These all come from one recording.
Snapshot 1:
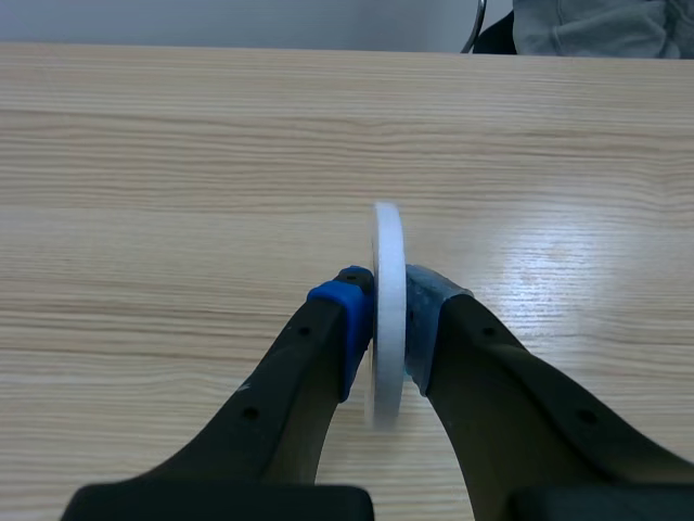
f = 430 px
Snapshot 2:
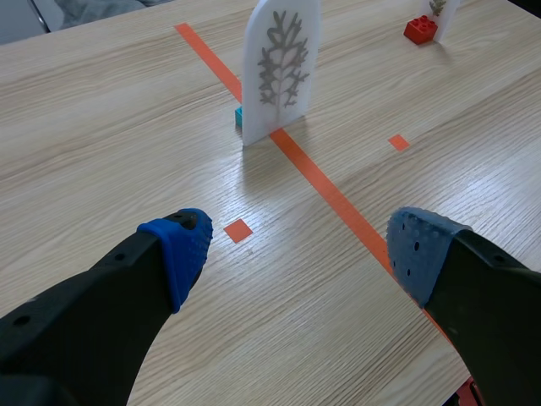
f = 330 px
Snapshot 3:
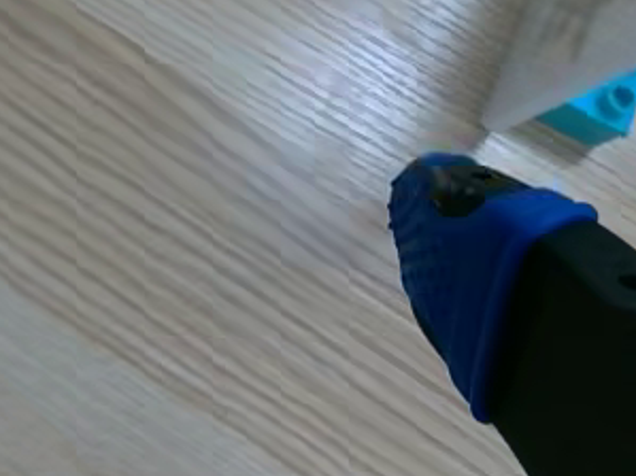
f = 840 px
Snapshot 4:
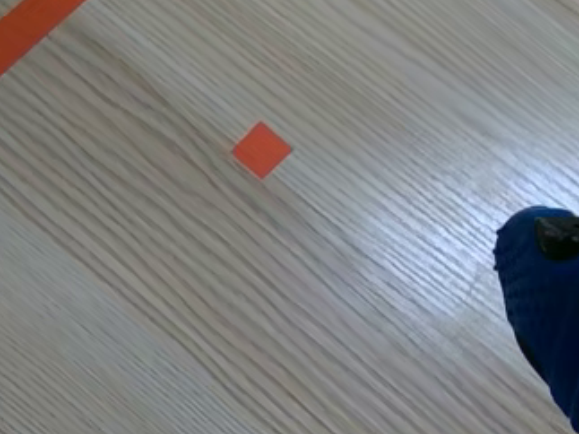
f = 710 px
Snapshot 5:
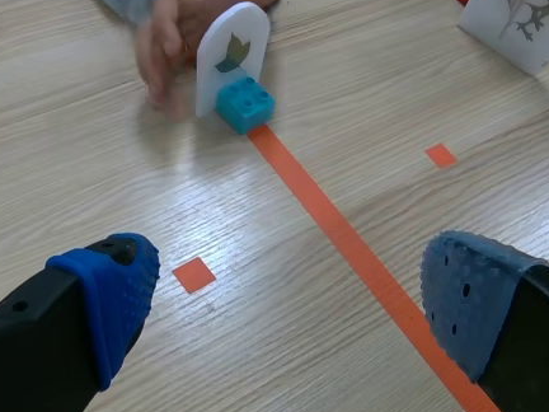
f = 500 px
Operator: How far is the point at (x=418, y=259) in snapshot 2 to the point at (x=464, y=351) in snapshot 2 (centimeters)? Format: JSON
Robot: {"value_cm": 2.8}
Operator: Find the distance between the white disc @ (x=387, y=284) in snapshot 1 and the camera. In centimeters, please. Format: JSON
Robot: {"value_cm": 10.6}
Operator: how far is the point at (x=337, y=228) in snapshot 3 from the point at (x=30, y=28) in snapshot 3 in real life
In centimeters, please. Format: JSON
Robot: {"value_cm": 11.5}
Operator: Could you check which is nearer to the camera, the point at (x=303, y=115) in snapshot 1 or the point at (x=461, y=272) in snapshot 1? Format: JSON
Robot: {"value": "point at (x=461, y=272) in snapshot 1"}
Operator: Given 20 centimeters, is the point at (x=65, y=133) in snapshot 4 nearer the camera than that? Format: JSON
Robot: {"value": false}
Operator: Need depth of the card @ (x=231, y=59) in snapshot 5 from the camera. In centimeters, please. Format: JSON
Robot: {"value_cm": 35.6}
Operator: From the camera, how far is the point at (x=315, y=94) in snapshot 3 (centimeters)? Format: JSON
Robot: {"value_cm": 26.7}
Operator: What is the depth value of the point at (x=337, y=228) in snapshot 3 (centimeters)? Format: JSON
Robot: {"value_cm": 26.4}
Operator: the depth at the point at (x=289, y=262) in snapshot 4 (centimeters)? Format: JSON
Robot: {"value_cm": 29.8}
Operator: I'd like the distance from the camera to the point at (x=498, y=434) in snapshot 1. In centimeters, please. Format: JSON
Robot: {"value_cm": 7.9}
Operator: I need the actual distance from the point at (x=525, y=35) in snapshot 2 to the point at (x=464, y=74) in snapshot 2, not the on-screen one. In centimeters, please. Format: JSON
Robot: {"value_cm": 15.3}
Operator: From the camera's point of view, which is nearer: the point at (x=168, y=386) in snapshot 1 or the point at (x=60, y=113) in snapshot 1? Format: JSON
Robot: {"value": "point at (x=168, y=386) in snapshot 1"}
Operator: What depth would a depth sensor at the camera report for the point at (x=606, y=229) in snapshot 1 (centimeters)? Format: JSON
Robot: {"value_cm": 24.8}
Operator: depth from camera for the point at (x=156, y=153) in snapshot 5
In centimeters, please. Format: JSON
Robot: {"value_cm": 35.6}
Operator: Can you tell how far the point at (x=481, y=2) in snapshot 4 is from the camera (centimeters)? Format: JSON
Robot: {"value_cm": 34.7}
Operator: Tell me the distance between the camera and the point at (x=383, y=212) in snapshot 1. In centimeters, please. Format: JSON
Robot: {"value_cm": 12.0}
